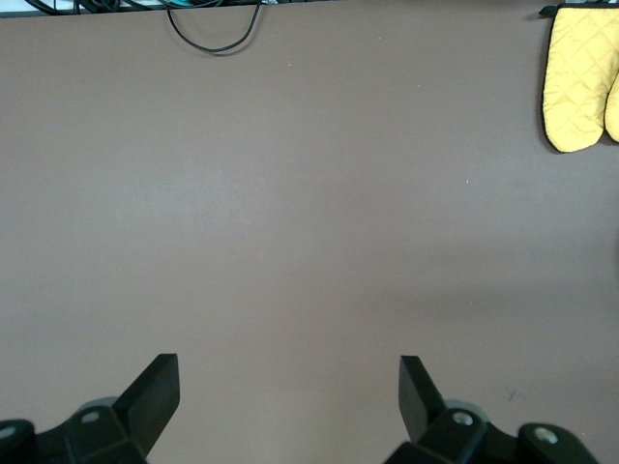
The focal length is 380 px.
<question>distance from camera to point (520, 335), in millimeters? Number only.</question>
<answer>637</answer>
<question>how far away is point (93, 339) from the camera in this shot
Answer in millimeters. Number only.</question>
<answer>655</answer>
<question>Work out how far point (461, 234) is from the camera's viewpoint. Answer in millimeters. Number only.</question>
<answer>632</answer>
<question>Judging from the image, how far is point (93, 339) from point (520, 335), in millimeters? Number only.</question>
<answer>744</answer>
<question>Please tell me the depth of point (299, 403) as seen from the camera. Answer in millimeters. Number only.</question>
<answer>651</answer>
